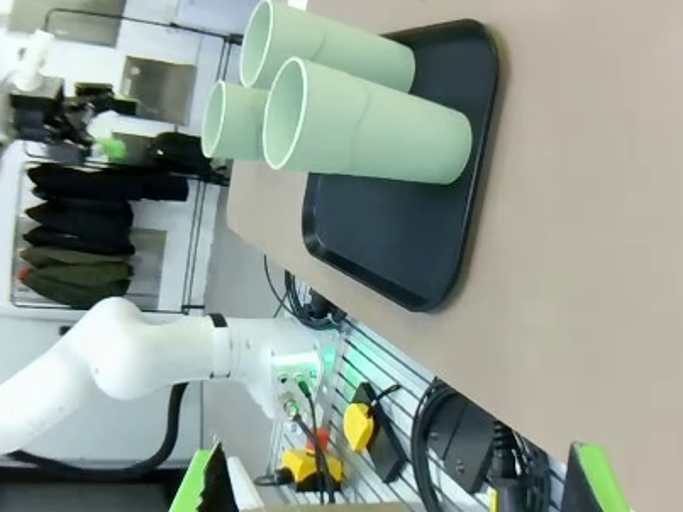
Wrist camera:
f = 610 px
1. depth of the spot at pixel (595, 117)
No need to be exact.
39 cm
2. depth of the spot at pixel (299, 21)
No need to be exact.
54 cm
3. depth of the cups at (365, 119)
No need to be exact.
45 cm
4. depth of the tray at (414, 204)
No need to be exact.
58 cm
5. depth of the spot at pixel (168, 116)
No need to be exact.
421 cm
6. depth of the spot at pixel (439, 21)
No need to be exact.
57 cm
